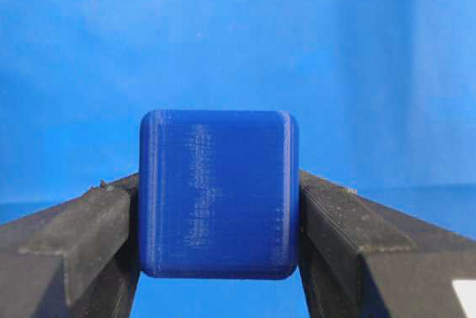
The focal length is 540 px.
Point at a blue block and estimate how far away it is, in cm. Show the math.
Position in the image: (219, 198)
Edges: (217, 277), (219, 111)
Apparent span = √((219 − 217)² + (277 − 111)²) = 166 px
Real span ≈ 4.0 cm
Depth = focal length × real span / apparent span = 540 × 4.0 / 166 = 13.0 cm
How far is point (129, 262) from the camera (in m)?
0.138
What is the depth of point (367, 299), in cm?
9.2
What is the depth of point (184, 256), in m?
0.129
